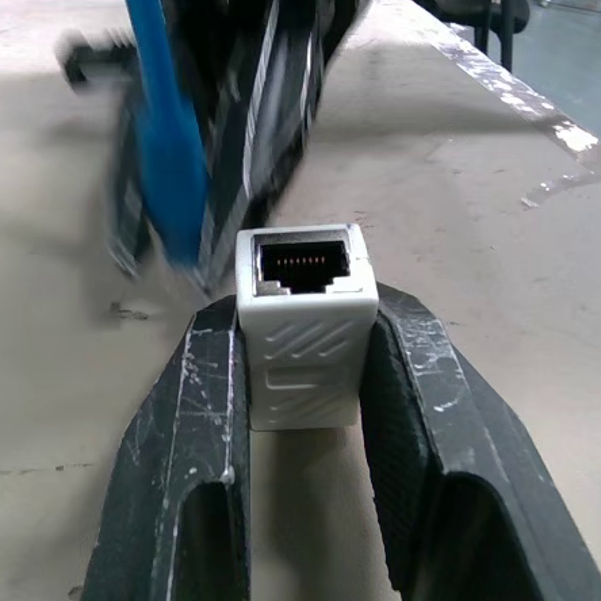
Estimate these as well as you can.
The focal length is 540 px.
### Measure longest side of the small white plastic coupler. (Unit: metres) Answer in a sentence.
The estimate for the length of the small white plastic coupler is 0.035 meters.

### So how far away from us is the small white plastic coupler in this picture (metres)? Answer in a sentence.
In this image, the depth of the small white plastic coupler is roughly 0.078 meters.

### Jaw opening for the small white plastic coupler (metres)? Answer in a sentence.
Measured across, the small white plastic coupler comes to 0.019 meters.

